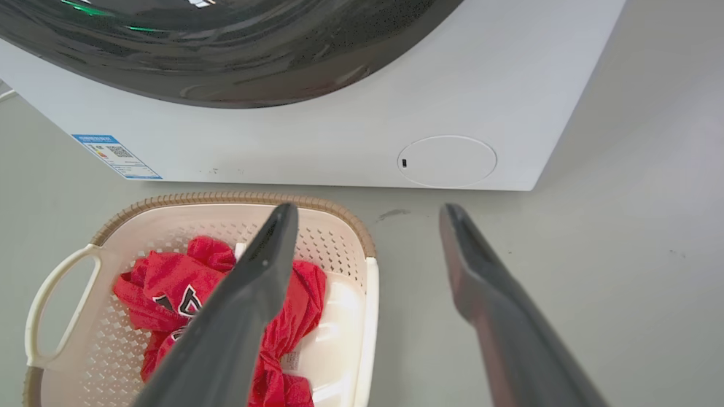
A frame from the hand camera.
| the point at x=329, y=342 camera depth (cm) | 43.1 |
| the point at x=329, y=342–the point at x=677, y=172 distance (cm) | 51.3 |
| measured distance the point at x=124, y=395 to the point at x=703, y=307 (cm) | 64.7 |
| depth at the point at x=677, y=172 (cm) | 46.9 |
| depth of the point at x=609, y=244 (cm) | 44.1 |
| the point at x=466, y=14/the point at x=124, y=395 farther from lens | point at x=124, y=395 |
